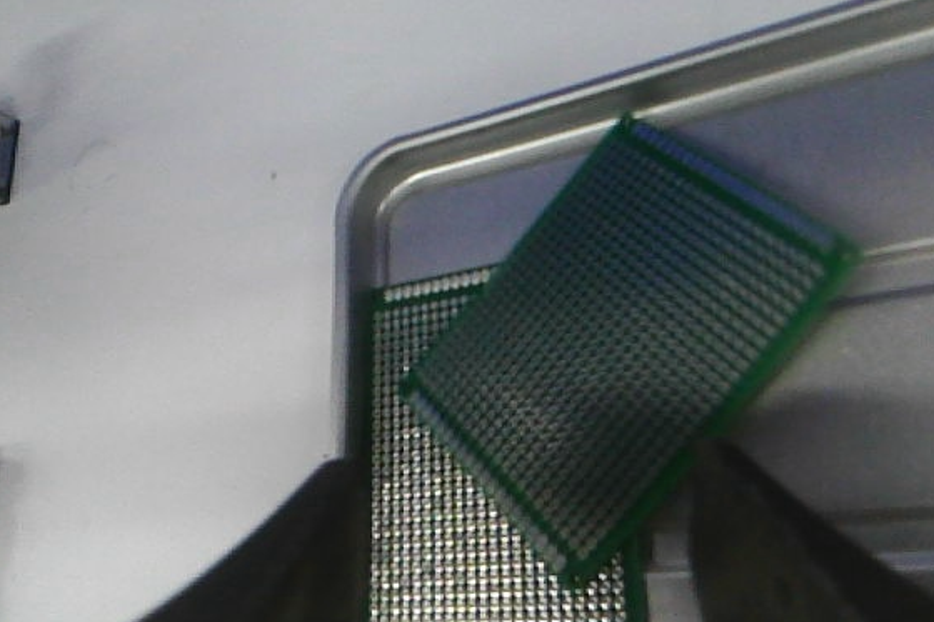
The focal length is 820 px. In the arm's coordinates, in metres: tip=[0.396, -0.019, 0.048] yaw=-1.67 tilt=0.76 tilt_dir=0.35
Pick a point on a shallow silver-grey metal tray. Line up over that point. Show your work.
Shallow silver-grey metal tray: at (893, 110)
Where the gripper would land: (619, 522)
Gap right in the image ≈ 0.057 m
Gap up in the image ≈ 0.074 m
Image right, in the arm's axes = (cos(yaw), sin(yaw)) = (cos(-1.67), sin(-1.67)) = (-0.099, -0.995)
Image up, in the arm's axes = (-sin(yaw), cos(yaw)) = (0.995, -0.099)
Move = gap right × image right + gap up × image up = 0.057 × (-0.099, -0.995) + 0.074 × (0.995, -0.099) = (0.068, -0.064) m
Target = tip + move = (0.396, -0.019) + (0.068, -0.064) = (0.464, -0.083) m
Length of the move = √(0.068² + (-0.064)²) = 0.093 m
Lined up already (within 0.02 m)? 0.093 ≥ 0.02, so no
